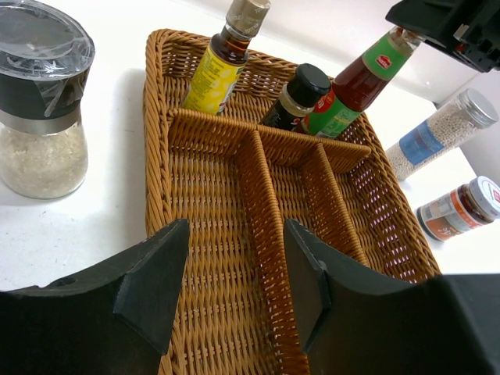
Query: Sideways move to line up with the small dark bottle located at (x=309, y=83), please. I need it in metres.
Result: Probably 0.068 metres right.
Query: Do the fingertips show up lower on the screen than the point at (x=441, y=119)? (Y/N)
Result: Y.
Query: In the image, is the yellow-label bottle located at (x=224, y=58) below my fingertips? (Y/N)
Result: N.
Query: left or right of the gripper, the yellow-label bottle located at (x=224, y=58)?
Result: From what I can see, left.
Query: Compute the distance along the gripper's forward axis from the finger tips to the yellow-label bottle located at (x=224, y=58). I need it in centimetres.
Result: Estimated 17.1 centimetres.
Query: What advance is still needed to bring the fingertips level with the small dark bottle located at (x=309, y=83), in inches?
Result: The small dark bottle located at (x=309, y=83) is 7.3 inches ahead.
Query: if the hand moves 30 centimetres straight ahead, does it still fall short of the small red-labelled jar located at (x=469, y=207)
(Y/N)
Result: N
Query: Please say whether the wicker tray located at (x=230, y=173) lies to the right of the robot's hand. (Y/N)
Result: N
